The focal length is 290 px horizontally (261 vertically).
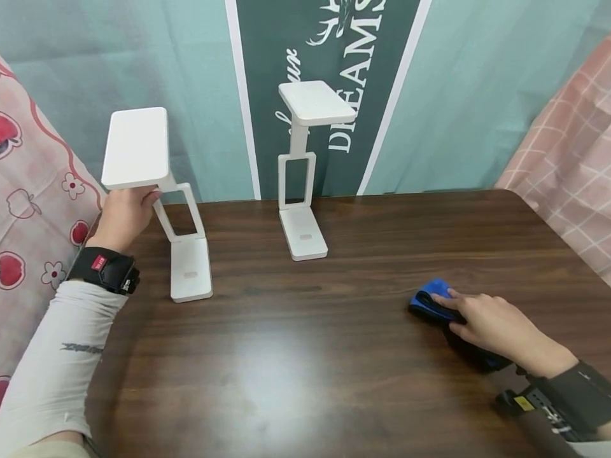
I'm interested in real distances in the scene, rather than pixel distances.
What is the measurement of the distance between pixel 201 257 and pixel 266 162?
25.7 cm

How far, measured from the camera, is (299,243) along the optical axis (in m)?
0.594

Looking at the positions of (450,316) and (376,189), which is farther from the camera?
(376,189)

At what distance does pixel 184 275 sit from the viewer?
1.694 ft

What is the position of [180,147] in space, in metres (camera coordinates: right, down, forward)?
(-0.241, -0.175, 0.541)

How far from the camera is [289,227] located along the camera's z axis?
2.042 ft

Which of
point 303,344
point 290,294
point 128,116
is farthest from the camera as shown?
point 290,294

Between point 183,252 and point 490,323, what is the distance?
50.2 centimetres

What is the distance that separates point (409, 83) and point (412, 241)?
33.0 cm

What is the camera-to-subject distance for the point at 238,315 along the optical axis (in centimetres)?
49.4

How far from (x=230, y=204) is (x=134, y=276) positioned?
1.118 ft

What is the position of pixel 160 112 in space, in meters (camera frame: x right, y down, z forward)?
(-0.194, -0.173, 0.372)

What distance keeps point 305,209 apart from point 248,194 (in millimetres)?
146

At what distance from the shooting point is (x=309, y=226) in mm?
626

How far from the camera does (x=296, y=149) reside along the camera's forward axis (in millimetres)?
544

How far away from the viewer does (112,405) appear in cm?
38.4

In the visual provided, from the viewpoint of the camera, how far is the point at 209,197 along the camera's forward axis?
0.677 meters

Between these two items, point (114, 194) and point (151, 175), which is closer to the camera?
point (151, 175)

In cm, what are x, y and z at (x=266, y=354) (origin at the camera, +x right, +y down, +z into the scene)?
(-6.2, 21.9, 45.5)

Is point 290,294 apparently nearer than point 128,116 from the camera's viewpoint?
No

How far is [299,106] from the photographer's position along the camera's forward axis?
37.7 centimetres

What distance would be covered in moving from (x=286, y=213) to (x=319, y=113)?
1.034 ft

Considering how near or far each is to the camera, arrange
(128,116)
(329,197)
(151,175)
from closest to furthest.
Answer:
1. (151,175)
2. (128,116)
3. (329,197)
